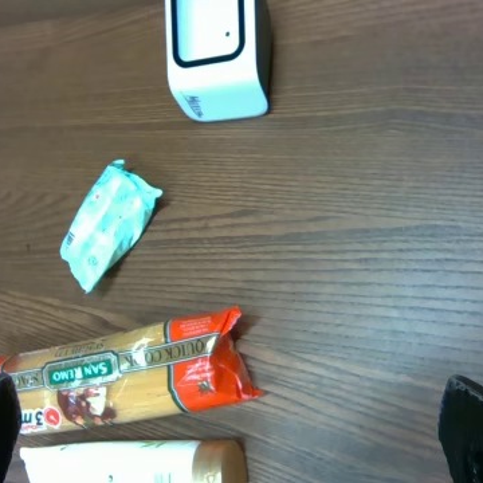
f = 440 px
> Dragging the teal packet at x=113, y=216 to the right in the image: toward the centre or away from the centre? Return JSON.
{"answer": "toward the centre"}
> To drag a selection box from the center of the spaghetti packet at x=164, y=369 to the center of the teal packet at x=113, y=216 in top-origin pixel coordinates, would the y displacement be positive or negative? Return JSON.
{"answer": "negative"}
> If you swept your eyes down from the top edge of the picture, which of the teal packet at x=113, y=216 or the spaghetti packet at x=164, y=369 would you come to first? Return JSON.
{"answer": "the teal packet"}
